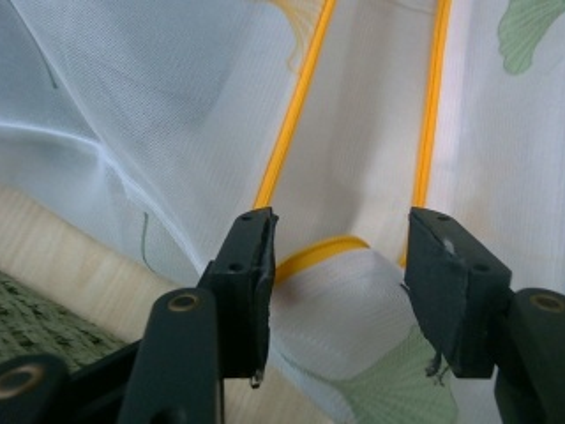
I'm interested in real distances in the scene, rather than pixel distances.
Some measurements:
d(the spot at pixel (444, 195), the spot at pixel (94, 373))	13.2cm.
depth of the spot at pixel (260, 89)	18.0cm.
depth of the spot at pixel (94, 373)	6.3cm.
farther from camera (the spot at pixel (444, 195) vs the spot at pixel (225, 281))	The spot at pixel (444, 195).
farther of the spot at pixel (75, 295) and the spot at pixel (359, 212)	The spot at pixel (75, 295).
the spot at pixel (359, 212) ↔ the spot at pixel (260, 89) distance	7.4cm.
